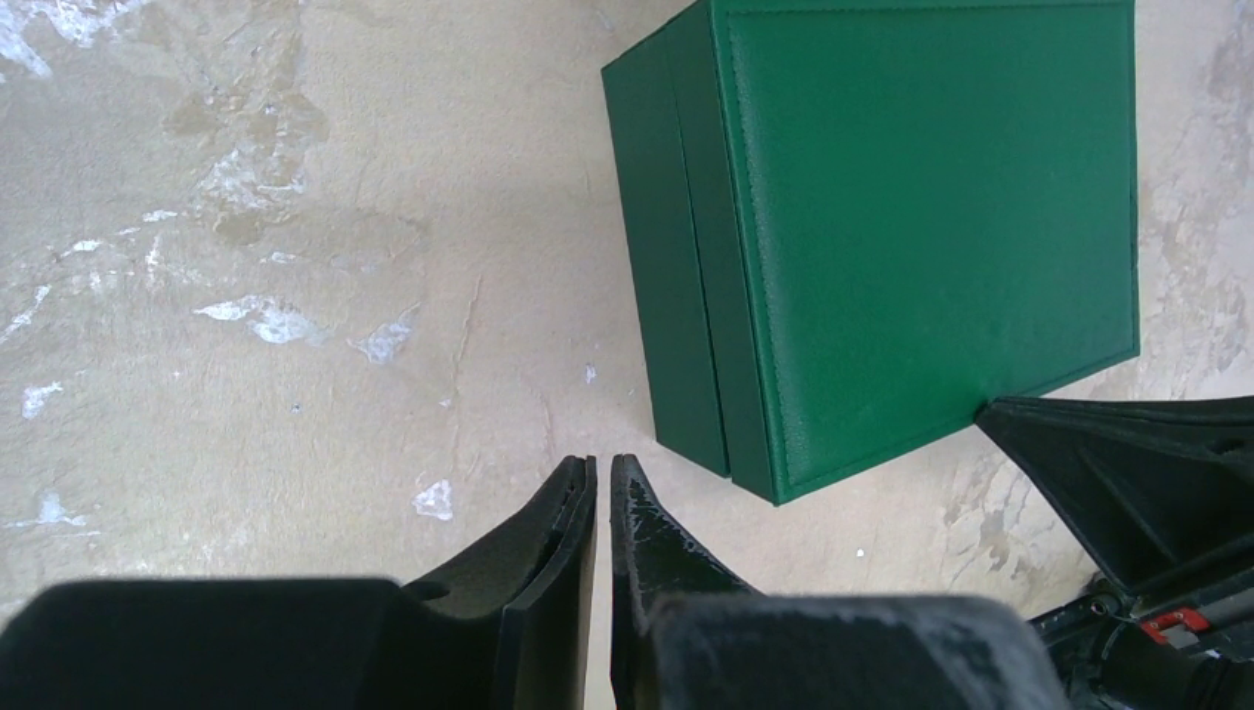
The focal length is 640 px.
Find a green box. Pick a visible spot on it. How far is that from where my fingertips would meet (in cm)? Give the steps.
Where the fingertips would meet: pixel (603, 469), depth ~ 14.8 cm
Green box: pixel (877, 148), depth ~ 22.5 cm
Ahead = object depth - fingertip depth = 22.5 - 14.8 = 7.7 cm
Right of the fingertips ~ 9.3 cm
Down from the fingertips ~ -10.0 cm
Straight-line distance = sqrt(ahead**2 + right**2 + down**2) = sqrt(7.7**2 + 9.3**2 + (-10.0)**2) = 15.7 cm
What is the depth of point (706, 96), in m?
0.21
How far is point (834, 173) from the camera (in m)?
0.22
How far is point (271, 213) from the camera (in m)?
0.22
